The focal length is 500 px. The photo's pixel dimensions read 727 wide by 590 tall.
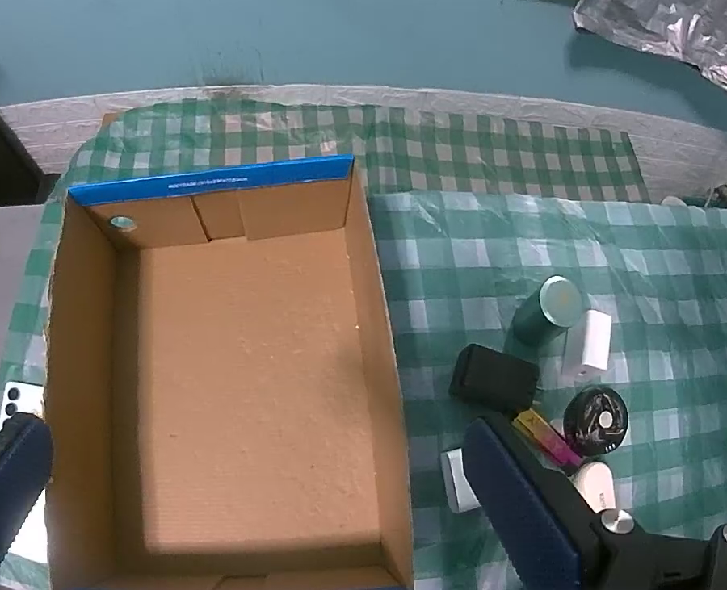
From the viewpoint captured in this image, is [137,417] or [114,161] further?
[114,161]

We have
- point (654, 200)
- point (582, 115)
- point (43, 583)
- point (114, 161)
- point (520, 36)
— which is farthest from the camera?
point (654, 200)

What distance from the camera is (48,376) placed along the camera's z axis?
275 mm

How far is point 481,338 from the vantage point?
441mm

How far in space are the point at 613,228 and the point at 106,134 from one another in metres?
0.895

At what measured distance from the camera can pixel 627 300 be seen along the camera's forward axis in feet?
1.545

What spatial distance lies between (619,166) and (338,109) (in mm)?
613

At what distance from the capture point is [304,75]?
0.867m

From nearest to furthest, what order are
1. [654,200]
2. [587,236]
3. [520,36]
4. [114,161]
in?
[587,236], [520,36], [114,161], [654,200]

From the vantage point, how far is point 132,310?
16.18 inches

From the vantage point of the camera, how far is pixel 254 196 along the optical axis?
380 mm

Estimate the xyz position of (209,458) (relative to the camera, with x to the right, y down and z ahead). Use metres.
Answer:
(-0.120, 0.135, 0.376)

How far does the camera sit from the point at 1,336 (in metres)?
0.384

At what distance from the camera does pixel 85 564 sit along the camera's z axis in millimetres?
275

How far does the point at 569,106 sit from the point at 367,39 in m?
0.456

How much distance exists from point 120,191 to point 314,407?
233mm

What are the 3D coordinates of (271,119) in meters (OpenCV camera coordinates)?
(-0.167, -0.336, 0.899)

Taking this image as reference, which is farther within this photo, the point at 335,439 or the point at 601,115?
the point at 601,115

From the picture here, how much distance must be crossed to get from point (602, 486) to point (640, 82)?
0.856 meters

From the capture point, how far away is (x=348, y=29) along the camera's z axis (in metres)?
0.763

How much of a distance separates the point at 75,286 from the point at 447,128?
0.778 metres

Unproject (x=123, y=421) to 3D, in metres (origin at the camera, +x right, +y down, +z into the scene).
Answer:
(-0.198, 0.111, 0.375)

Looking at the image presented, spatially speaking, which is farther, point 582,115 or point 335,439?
point 582,115
